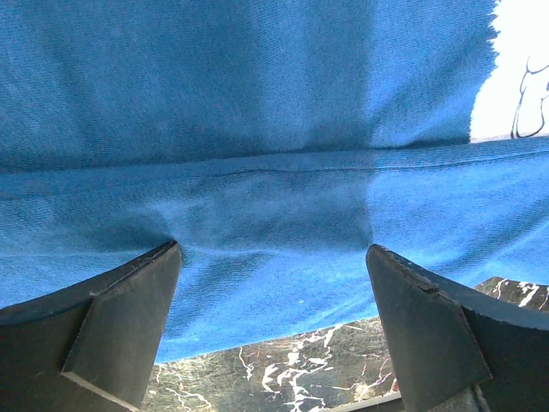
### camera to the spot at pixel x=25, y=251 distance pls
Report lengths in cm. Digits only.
13.0

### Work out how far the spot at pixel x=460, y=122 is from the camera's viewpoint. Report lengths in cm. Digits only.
14.1

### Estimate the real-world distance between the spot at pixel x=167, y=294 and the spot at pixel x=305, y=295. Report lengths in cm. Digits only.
7.4

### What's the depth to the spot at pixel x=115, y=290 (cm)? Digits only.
9.2

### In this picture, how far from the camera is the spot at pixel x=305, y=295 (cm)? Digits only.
17.9

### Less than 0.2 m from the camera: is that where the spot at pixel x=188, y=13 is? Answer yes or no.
Yes.

